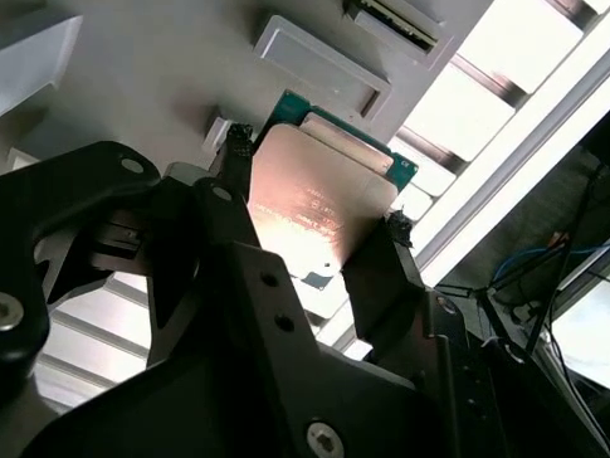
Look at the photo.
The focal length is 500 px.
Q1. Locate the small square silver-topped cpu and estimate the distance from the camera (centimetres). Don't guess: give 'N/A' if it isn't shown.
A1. (318, 218), 14.8 cm

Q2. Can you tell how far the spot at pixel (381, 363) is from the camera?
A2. roughly 12.0 cm

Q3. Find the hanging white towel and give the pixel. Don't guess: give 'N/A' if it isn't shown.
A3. N/A

